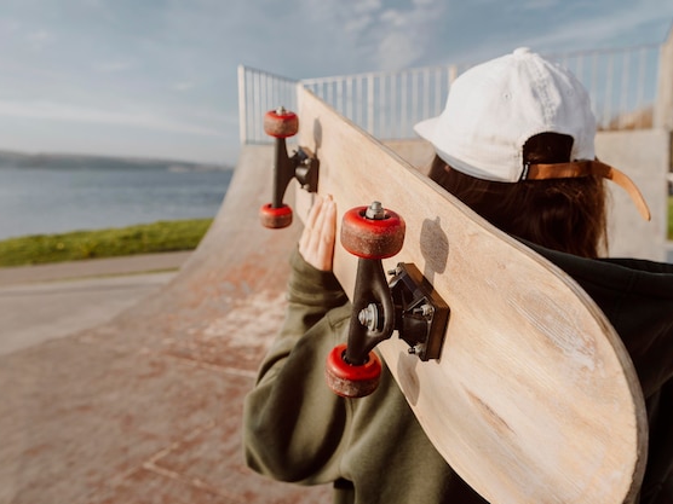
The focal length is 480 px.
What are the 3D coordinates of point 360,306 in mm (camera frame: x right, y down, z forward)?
(42, 97, 865)

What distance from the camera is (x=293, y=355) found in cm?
114

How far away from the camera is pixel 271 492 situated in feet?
7.07

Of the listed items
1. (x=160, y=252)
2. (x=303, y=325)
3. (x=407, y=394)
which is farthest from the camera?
(x=160, y=252)

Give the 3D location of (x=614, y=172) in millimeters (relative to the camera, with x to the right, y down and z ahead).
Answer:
(612, -176, 1070)

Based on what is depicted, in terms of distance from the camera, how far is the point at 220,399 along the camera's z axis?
2942mm

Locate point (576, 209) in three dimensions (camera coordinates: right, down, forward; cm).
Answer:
(51, -9, 104)

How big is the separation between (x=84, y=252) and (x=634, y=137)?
34.2 ft

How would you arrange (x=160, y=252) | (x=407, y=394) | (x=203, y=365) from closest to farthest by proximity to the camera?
1. (x=407, y=394)
2. (x=203, y=365)
3. (x=160, y=252)

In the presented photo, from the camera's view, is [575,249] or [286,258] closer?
[575,249]

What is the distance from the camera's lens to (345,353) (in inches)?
36.5

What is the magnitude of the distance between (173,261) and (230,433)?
6800mm

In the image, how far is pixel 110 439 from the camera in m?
2.56

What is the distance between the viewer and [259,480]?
7.31ft

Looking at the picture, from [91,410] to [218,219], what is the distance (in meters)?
3.44

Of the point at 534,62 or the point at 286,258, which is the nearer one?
the point at 534,62

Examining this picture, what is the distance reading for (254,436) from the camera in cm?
117

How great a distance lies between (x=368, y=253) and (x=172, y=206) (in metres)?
50.2

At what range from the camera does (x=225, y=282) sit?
15.8ft

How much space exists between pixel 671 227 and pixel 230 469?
14386 millimetres

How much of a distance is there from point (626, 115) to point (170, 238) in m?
10.0

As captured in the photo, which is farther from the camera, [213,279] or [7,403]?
[213,279]

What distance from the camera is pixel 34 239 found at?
13.0 m
